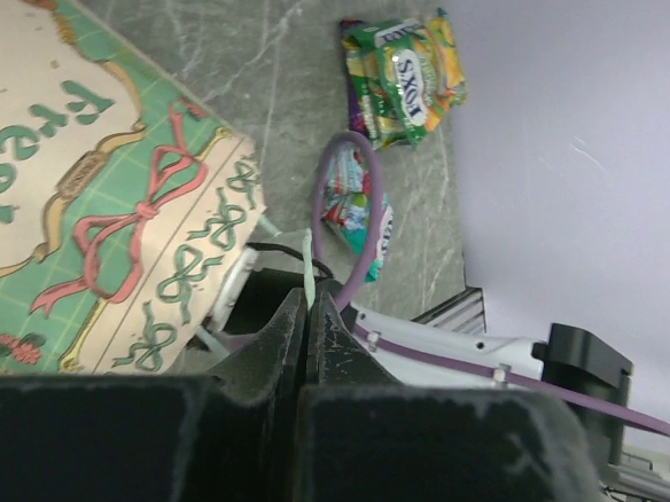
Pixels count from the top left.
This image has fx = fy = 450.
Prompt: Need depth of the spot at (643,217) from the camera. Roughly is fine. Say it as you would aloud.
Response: sixty-eight centimetres

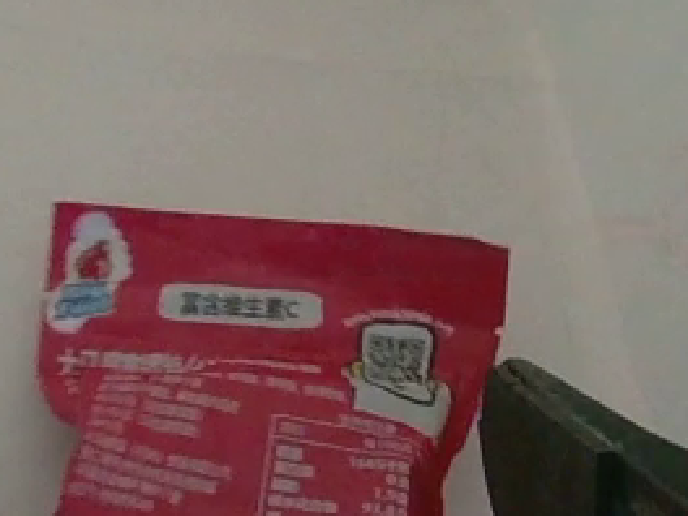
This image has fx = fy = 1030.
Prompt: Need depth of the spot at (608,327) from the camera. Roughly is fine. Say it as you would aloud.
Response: twenty-four centimetres

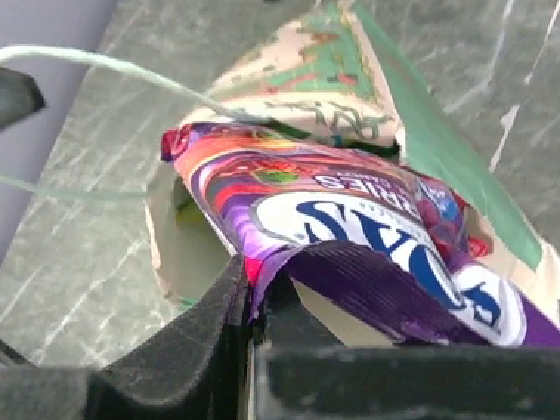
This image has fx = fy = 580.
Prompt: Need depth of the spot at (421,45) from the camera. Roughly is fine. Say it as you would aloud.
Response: fifty-three centimetres

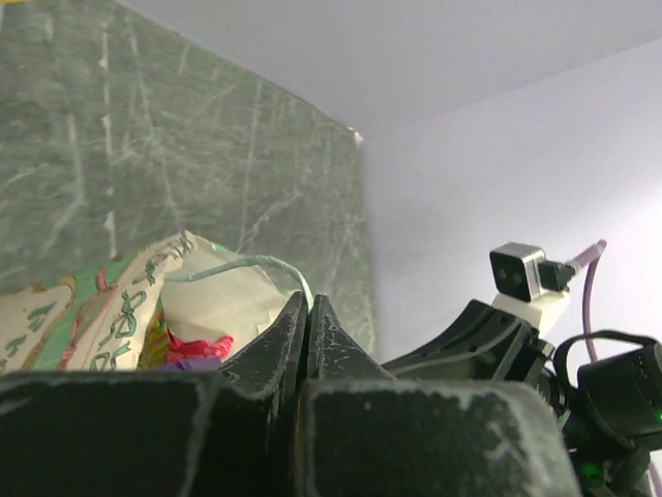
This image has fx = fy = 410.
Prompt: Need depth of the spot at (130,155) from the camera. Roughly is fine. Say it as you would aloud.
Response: forty-nine centimetres

